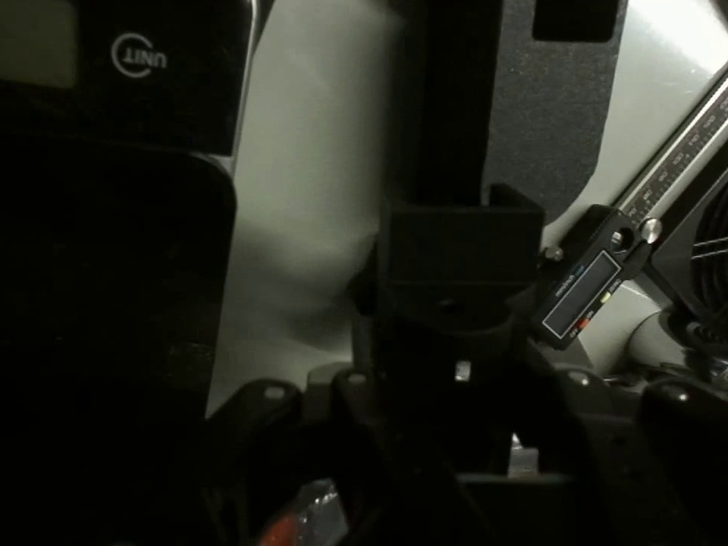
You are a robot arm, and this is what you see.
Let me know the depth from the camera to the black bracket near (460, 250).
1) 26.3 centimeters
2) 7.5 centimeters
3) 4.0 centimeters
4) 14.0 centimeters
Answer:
4) 14.0 centimeters
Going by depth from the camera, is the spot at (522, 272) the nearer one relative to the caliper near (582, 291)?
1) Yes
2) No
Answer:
1) Yes
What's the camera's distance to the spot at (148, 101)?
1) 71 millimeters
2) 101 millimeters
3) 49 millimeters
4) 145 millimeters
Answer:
4) 145 millimeters
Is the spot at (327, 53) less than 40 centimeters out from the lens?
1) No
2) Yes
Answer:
2) Yes
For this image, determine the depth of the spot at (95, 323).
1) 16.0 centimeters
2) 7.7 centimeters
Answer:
1) 16.0 centimeters
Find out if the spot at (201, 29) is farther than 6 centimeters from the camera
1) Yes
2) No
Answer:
1) Yes
